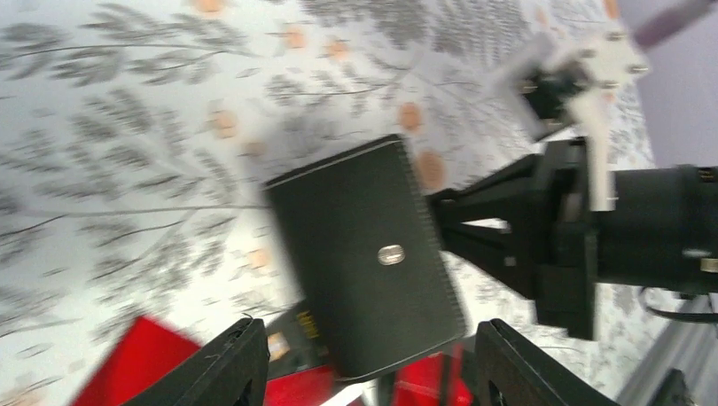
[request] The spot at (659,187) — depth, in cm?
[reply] ~16.4 cm
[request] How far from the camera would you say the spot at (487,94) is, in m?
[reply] ~0.321 m
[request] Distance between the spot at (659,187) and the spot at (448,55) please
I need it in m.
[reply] ~0.183 m
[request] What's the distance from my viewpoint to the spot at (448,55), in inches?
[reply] ~11.7 in
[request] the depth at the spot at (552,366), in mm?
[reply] ~66 mm
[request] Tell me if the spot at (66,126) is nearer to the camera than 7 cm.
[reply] no
